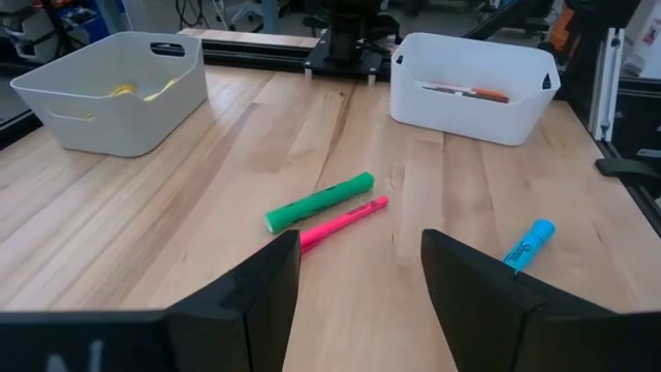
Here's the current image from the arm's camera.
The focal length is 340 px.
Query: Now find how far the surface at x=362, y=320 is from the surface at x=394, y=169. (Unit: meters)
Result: 0.186 m.
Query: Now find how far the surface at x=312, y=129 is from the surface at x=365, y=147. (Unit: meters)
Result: 0.078 m.
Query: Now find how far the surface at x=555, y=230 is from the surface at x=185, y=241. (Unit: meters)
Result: 0.336 m.
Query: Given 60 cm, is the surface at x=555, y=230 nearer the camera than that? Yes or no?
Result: Yes.
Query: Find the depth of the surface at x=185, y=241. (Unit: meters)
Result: 0.302 m.
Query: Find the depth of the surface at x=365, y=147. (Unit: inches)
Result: 16.4 in.
